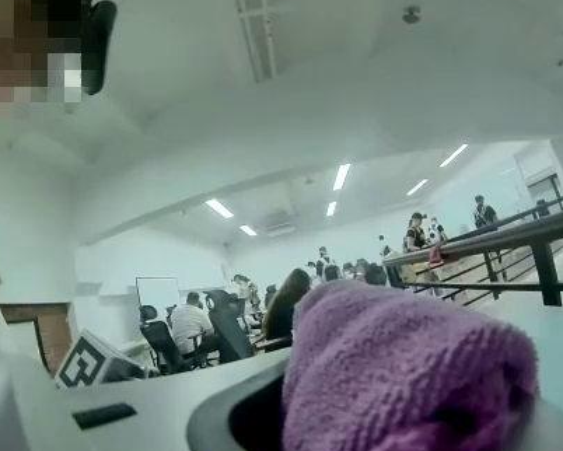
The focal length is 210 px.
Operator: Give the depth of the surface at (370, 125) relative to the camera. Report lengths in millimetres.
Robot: 2198 millimetres
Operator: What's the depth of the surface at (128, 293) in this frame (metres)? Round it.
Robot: 3.14 metres
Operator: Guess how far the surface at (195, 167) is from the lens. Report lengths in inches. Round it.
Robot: 92 inches
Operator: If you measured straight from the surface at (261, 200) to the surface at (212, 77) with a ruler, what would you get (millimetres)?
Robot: 2629 millimetres
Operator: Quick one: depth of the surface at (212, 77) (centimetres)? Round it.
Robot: 232 centimetres
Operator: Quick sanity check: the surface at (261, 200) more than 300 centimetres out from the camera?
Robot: yep
